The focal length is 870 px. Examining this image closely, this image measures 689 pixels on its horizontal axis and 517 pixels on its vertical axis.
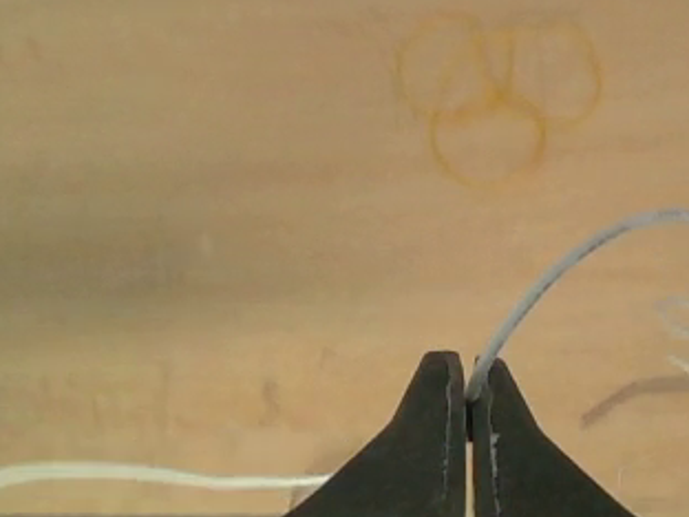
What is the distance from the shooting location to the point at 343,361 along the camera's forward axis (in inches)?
21.58

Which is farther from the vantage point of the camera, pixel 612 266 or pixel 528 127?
pixel 528 127

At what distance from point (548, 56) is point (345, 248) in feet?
0.631

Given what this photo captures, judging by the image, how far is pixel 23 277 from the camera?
636 mm

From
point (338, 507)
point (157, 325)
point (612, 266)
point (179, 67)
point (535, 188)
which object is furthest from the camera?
point (179, 67)

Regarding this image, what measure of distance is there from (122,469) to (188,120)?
246 millimetres

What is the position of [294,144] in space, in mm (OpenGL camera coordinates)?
(-32, 79, -616)

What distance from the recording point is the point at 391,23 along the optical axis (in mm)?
632

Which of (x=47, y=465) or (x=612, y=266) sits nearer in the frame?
(x=612, y=266)

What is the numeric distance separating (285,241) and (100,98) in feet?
0.640

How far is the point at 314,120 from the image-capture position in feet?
2.032

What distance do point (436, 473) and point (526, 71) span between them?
53.1 cm

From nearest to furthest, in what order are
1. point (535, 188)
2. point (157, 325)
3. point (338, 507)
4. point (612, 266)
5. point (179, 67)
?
point (338, 507) < point (612, 266) < point (535, 188) < point (157, 325) < point (179, 67)

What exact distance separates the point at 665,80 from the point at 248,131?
291mm

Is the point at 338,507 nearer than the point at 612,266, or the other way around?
the point at 338,507

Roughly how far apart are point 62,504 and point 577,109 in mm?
411

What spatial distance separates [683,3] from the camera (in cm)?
57.2

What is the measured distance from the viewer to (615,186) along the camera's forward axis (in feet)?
1.767

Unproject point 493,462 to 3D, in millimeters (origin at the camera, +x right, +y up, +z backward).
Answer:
(16, -22, -94)

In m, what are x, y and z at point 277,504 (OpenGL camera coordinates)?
(-0.038, -0.146, -0.526)

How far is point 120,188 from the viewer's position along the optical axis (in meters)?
0.642

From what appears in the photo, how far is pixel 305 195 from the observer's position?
60.0 cm

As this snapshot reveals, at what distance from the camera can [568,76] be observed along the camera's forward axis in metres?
0.576
